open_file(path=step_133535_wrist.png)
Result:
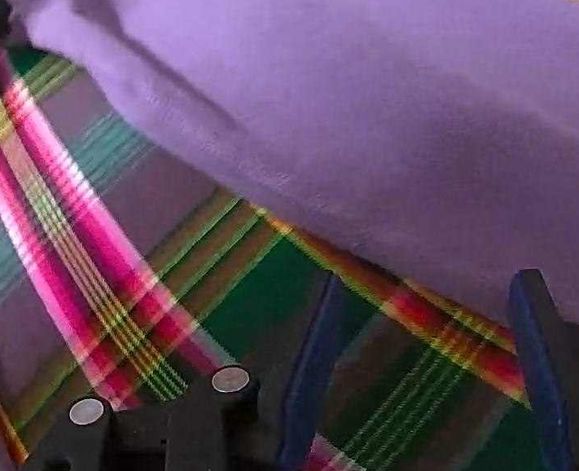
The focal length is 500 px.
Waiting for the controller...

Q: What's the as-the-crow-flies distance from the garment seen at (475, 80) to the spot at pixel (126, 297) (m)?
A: 0.138
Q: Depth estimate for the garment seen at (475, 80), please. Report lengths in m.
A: 0.159
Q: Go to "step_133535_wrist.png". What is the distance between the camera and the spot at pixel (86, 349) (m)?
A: 0.151
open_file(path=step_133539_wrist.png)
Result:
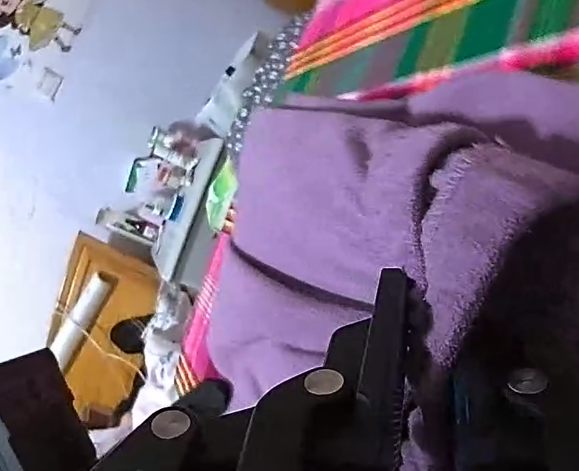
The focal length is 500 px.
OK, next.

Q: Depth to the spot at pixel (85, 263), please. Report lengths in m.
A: 1.558
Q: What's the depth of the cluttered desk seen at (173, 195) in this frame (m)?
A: 1.506
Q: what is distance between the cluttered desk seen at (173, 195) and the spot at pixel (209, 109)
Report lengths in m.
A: 0.304
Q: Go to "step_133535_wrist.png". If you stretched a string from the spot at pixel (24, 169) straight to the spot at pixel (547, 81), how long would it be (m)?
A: 0.211
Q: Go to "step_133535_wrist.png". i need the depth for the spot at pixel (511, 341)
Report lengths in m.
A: 0.125
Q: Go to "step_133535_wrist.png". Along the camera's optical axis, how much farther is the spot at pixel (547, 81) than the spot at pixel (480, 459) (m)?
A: 0.040
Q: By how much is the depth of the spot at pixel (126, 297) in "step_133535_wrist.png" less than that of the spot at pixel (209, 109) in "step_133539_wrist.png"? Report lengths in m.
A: 1.422
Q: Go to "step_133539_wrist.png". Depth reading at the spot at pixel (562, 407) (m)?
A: 0.070
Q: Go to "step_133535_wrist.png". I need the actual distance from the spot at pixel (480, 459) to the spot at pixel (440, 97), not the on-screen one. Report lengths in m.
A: 0.115
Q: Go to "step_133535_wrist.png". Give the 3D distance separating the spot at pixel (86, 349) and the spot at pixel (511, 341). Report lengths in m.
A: 0.128
